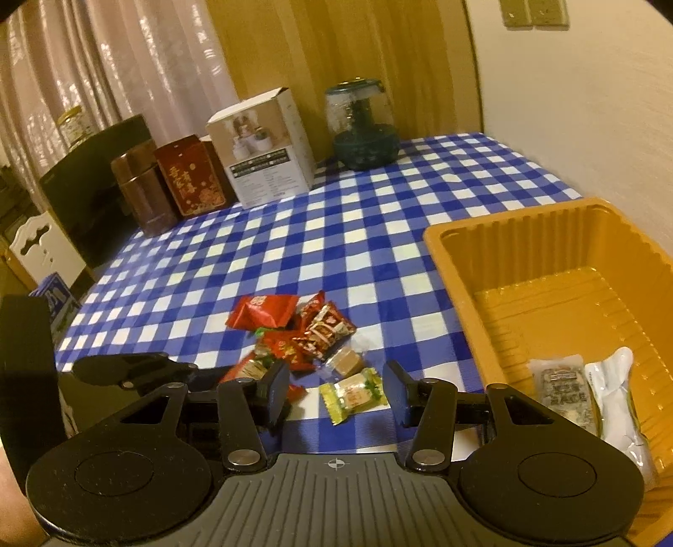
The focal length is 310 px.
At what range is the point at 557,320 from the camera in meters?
0.224

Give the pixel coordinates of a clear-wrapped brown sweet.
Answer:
(344, 362)

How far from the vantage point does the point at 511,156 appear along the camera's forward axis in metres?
0.477

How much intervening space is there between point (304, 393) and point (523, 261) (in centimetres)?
23.0

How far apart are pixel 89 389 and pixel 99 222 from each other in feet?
2.945

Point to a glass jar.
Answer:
(361, 126)

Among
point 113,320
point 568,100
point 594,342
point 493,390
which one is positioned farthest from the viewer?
point 113,320

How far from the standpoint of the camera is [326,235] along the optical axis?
0.417 meters

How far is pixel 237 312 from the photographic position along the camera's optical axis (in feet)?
1.002

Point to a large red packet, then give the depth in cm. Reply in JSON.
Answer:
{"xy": [262, 312], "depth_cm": 29.5}

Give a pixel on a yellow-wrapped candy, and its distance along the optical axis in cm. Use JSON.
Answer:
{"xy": [353, 395], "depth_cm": 21.9}

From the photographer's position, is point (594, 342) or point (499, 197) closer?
point (594, 342)

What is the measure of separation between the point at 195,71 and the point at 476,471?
1.670 metres

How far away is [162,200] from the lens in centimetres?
57.3

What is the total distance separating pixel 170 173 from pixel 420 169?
478 mm

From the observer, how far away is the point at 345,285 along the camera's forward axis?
1.091 feet

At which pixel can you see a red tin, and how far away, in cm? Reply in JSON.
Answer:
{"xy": [192, 180], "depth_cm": 55.2}

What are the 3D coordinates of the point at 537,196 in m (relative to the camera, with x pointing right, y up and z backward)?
(0.290, 0.136, -0.369)

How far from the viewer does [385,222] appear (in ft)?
1.330

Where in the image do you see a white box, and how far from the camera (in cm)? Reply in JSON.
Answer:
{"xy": [266, 147], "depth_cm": 48.6}

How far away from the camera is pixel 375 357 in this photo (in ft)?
0.837

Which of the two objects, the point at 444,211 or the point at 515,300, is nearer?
the point at 515,300

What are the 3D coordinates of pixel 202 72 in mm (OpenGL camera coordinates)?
(-623, 1034, -1128)
